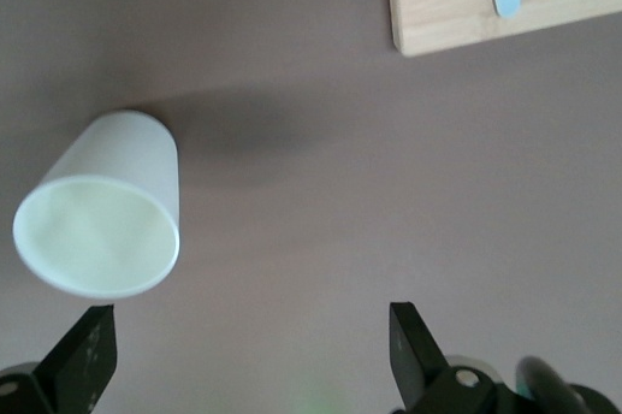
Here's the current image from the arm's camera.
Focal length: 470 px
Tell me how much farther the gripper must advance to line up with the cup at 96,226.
10.2 cm

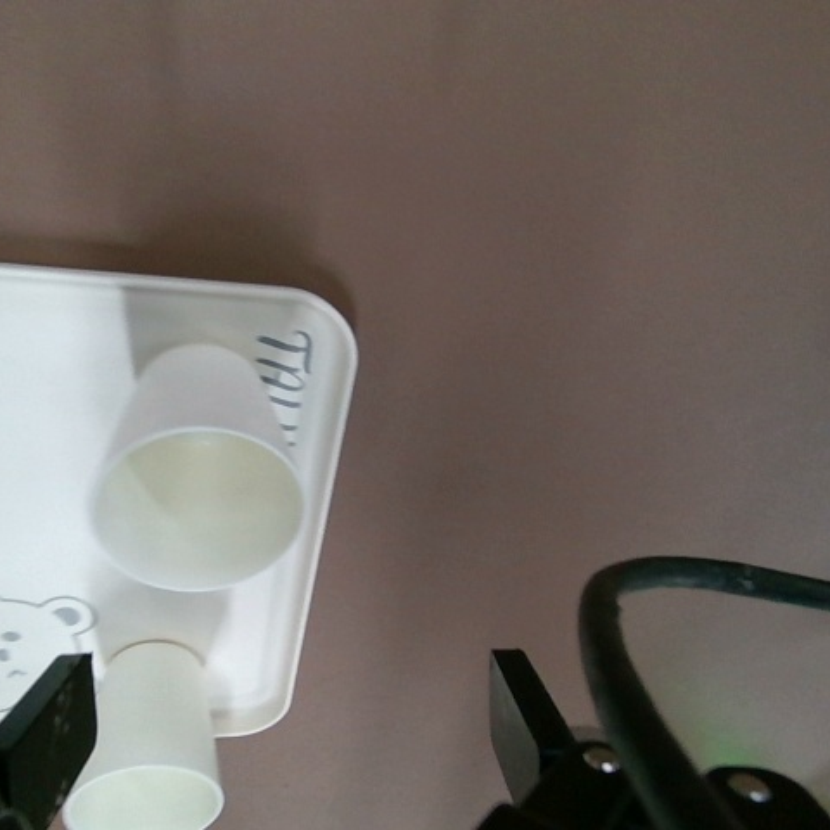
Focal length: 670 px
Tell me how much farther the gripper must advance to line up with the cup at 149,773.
16.5 cm

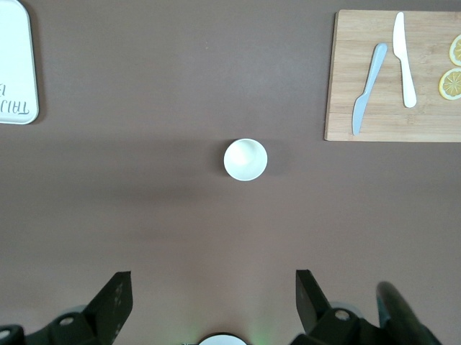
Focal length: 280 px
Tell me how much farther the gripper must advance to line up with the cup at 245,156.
40.5 cm

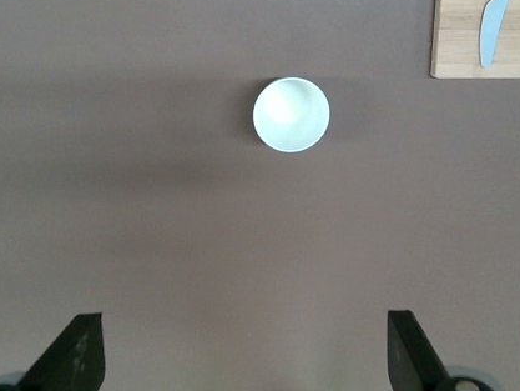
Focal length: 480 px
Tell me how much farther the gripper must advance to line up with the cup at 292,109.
39.8 cm

